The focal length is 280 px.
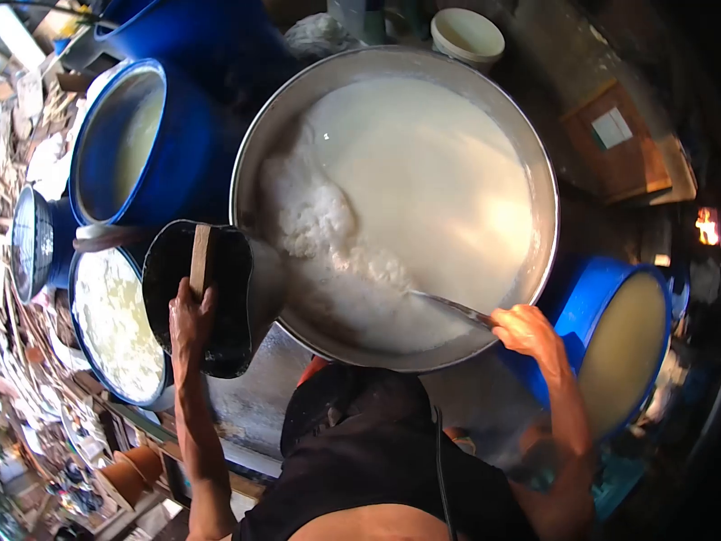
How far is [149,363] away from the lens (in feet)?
1.85

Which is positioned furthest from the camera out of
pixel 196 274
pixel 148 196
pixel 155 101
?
pixel 155 101

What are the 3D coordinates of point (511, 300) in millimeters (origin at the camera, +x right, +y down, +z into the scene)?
(428, 82, 690)

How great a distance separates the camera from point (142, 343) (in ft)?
1.86

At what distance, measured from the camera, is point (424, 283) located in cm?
70.2

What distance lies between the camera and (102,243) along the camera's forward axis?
0.48 m

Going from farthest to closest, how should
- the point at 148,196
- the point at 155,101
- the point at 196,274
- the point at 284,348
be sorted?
the point at 284,348 → the point at 155,101 → the point at 148,196 → the point at 196,274

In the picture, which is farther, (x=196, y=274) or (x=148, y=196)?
(x=148, y=196)

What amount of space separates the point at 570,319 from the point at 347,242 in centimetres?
66.3

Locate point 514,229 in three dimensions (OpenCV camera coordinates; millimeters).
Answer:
(436, -112, 677)

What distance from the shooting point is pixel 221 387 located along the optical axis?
150.7cm

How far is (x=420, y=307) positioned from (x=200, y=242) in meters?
0.54

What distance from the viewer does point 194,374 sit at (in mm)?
362

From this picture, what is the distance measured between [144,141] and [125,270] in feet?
1.71

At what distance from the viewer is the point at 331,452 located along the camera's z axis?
0.31 metres

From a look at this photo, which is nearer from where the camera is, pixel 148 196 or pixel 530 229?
pixel 148 196

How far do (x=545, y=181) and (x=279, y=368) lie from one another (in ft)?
5.07

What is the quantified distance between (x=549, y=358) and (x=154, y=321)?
0.71m

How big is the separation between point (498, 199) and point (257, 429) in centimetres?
185.9

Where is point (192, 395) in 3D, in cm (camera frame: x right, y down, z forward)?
(-25.9, 20.3, 34.5)

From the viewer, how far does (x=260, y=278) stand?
1.442 ft

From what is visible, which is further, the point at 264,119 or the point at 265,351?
the point at 265,351

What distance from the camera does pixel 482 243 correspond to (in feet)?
2.29
